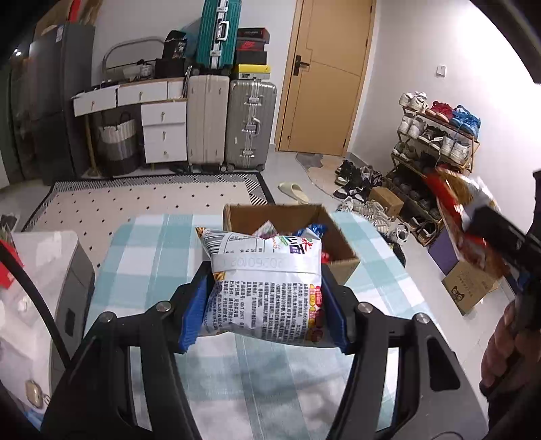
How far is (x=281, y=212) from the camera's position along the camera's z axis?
16.59 inches

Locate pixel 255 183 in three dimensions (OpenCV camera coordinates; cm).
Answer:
(-7.6, -23.0, 161.8)

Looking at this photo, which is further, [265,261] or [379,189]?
[379,189]

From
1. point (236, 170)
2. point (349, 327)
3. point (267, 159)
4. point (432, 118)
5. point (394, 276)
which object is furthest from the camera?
point (267, 159)

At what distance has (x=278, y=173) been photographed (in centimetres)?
181.5

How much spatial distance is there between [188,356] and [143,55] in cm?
210.8

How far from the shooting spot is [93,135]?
4.088 ft

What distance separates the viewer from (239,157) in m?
1.65

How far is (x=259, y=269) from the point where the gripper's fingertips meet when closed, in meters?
0.04

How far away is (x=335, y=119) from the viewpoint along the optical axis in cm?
220.1

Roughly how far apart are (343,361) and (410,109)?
5.820 feet

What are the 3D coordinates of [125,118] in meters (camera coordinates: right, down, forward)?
(-1.175, -0.790, 1.341)

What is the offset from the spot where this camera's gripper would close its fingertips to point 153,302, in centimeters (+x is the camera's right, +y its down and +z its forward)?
(-20.0, 12.5, 18.0)

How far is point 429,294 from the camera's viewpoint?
89.8 centimetres

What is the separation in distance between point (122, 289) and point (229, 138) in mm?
1429

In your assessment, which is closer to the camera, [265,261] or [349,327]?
[349,327]

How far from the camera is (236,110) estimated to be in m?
1.41

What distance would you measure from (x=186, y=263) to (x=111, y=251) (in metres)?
0.19

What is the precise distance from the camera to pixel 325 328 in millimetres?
86

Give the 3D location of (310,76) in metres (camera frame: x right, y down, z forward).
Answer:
(0.470, -1.421, 1.813)

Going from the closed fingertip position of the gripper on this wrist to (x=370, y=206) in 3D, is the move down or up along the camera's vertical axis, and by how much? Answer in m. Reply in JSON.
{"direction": "up", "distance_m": 0.082}

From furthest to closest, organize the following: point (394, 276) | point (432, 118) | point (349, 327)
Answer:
point (432, 118)
point (394, 276)
point (349, 327)

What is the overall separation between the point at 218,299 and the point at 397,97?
240.5cm

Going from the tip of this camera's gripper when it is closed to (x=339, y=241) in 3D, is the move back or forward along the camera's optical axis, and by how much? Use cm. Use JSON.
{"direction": "forward", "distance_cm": 24.8}

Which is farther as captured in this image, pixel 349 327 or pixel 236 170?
pixel 236 170

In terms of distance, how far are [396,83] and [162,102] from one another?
2230mm

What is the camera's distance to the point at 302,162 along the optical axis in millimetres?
2109
